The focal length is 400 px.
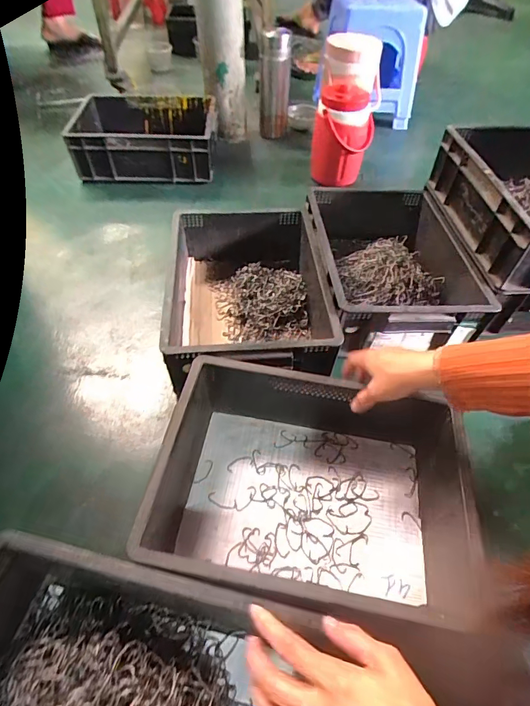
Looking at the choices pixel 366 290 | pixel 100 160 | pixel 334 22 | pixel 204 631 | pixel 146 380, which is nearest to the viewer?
pixel 204 631

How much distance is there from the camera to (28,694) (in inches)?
13.41

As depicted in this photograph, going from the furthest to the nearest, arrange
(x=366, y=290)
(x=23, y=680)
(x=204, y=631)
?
(x=366, y=290) > (x=204, y=631) > (x=23, y=680)

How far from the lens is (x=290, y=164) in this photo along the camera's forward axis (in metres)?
1.089

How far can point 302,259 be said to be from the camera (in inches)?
30.67

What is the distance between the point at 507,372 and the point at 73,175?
1050 millimetres

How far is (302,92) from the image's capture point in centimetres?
158.2

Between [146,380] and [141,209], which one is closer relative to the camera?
[146,380]

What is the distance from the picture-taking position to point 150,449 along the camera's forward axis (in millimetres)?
575

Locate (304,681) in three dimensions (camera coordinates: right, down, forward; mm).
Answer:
(28, 233, 284)

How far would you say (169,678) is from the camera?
0.365 metres

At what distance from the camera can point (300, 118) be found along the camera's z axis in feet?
3.965

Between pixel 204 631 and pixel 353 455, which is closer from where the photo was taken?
pixel 204 631

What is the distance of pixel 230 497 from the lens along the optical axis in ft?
1.704

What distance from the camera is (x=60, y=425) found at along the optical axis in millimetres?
611

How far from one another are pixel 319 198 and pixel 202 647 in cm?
72.9

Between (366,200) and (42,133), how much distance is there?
0.988 metres

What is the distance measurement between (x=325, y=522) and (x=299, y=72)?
1615 millimetres

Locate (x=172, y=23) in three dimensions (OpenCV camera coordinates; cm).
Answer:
(-34.6, -123.8, 150.7)

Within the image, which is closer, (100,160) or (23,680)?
(23,680)

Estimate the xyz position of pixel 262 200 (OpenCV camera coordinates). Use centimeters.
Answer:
(-0.7, -39.6, 104.1)

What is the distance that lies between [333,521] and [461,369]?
0.263 meters

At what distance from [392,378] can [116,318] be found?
1.692ft
